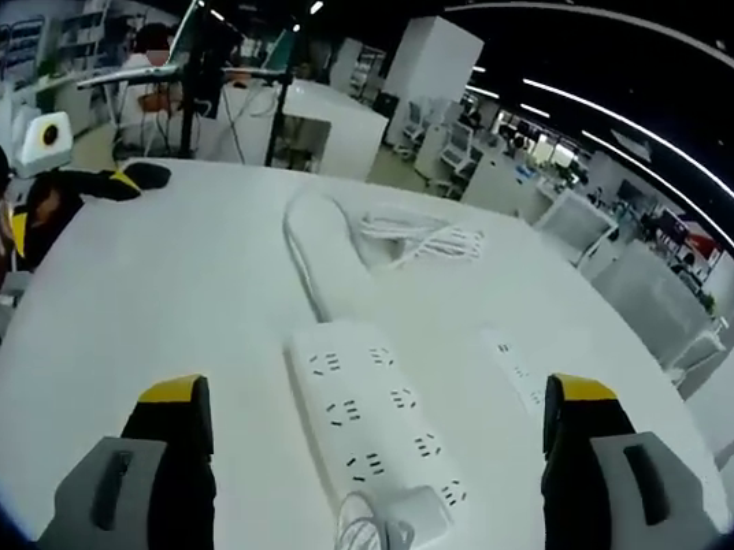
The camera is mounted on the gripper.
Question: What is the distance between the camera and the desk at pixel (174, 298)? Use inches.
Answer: 10.0 inches

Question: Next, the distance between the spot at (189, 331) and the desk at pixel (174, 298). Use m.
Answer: 0.047 metres

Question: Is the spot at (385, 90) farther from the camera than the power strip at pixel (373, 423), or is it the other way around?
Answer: The spot at (385, 90)

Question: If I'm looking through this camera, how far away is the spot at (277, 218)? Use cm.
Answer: 43.1 centimetres

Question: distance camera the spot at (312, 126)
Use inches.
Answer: 88.3 inches

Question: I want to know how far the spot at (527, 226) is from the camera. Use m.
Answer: 0.880 metres

